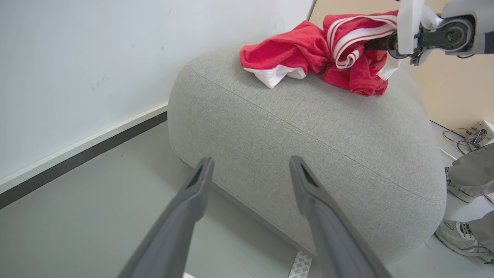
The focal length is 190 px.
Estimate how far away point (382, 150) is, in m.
0.29
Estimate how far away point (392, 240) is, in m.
0.28
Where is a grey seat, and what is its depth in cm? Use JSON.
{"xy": [308, 127], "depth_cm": 30.1}
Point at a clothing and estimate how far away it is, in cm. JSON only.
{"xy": [308, 54], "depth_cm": 30.0}
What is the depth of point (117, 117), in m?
0.54
